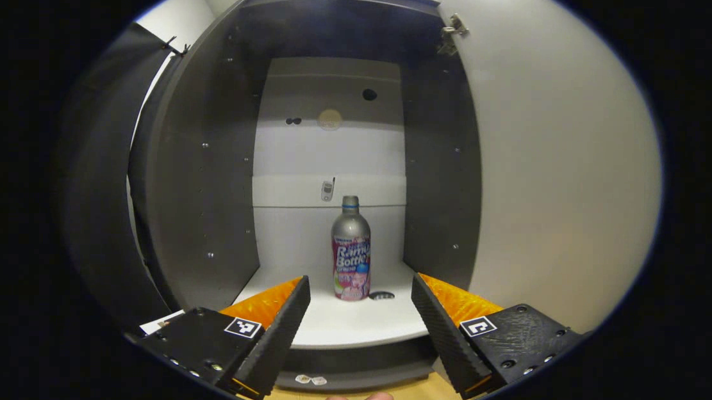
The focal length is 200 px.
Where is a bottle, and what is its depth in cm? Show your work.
Pixel: (351, 228)
Endpoints: (332, 248), (370, 248)
Apparent size = 370 − 332 = 38 px
True size ≈ 5.6 cm
Distance = focal length × true size / apparent size = 200 × 5.6 / 38 = 29.5 cm
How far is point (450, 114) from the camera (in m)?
0.28
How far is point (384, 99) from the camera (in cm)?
47.1
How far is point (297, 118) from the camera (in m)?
0.42
